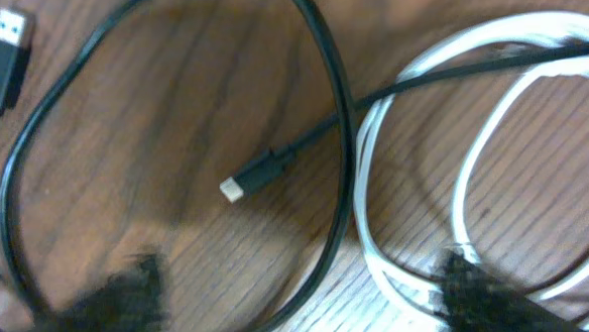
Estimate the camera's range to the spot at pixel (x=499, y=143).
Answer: 119 mm
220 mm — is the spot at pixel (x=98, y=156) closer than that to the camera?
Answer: yep
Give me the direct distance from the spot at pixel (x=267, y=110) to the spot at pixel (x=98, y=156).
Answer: 75 mm
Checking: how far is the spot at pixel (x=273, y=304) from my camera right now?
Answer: 131 mm
